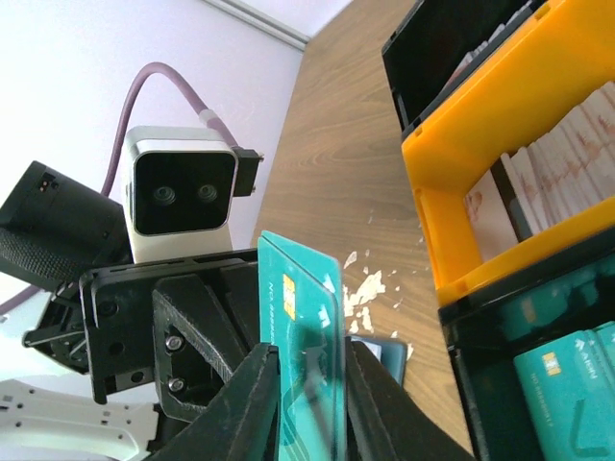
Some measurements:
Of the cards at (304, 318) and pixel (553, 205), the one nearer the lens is the cards at (304, 318).
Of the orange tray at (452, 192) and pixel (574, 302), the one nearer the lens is pixel (574, 302).
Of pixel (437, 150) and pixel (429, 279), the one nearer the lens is pixel (437, 150).
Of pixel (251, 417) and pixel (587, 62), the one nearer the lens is pixel (251, 417).
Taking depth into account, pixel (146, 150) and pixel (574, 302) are 19 centimetres apart.
